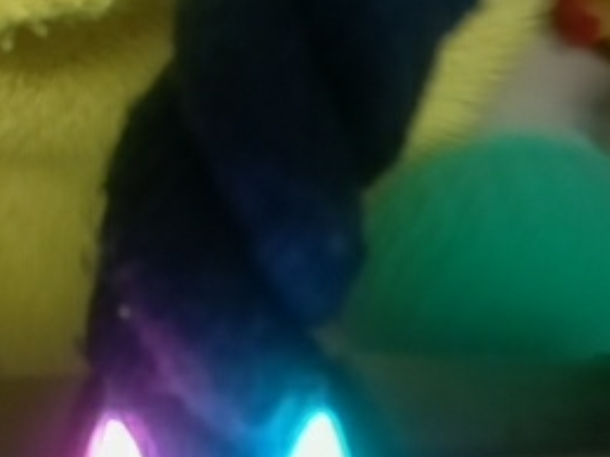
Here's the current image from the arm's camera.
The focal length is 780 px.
Pick the farther one: the spot at pixel <519, 48> or the spot at pixel <571, 210>.
spot at pixel <519, 48>
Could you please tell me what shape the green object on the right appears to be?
Rounded, like a ball
What is the distance between the camera and the spot at pixel <493, 203> in cm? Number only.
10.4
How much more distant than the spot at pixel <483, 206> is the spot at pixel <533, 57> in cm? Number only.
2.2
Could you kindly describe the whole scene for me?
This is a blurry close-up of a dark navy, fabric-like object that looks twisted or folded, in front of fuzzy yellow material. A rounded green object is on the right, with a bit of something red in the top right corner. Two bright tips glow at the bottom edge, casting pink-purple and cyan light on the dark material.
What depth does the camera see the green ball @ <531, 243> at in cm? Number only.
10.4
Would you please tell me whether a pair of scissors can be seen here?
No, there are no scissors in view.
